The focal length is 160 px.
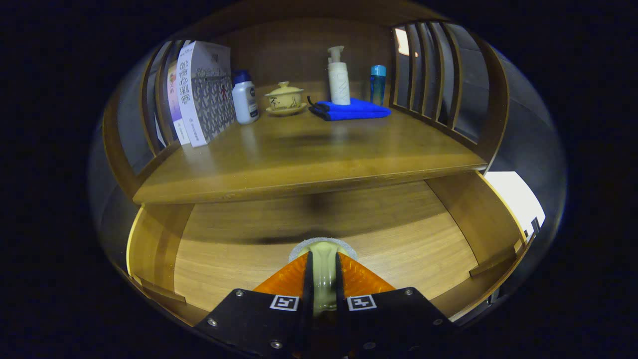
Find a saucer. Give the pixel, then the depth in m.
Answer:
[286,112], 0.284 m

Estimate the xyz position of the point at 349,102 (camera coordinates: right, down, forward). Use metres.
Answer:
(0.059, -0.212, 0.313)

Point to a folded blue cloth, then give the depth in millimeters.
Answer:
(351,109), 258 millimeters

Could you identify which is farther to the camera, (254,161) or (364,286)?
(254,161)

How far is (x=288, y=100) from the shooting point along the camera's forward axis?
26.6 cm

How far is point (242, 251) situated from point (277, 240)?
55 millimetres

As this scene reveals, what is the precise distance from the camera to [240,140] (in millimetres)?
211

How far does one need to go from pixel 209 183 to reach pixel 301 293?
0.444 ft

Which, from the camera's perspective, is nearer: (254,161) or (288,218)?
(254,161)

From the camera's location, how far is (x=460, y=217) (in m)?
0.199

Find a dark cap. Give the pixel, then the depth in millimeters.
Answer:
[242, 77], 205 millimeters

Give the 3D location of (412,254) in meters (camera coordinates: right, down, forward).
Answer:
(0.123, 0.106, 0.180)

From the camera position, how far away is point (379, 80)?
0.270m

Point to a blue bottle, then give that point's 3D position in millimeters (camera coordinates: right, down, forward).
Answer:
(378,84), at (123, -261, 280)

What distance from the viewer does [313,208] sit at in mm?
251

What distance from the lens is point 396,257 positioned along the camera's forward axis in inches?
7.09

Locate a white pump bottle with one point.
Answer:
(338,77)

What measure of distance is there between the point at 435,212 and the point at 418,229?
0.191 ft

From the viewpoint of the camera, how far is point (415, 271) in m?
0.157

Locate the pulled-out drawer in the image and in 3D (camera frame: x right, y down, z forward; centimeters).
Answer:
[398,244], at (10.5, 9.3, 19.5)

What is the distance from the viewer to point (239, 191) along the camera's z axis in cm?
12.3

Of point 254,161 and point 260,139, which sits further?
point 260,139

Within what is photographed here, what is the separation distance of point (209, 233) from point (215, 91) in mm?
292
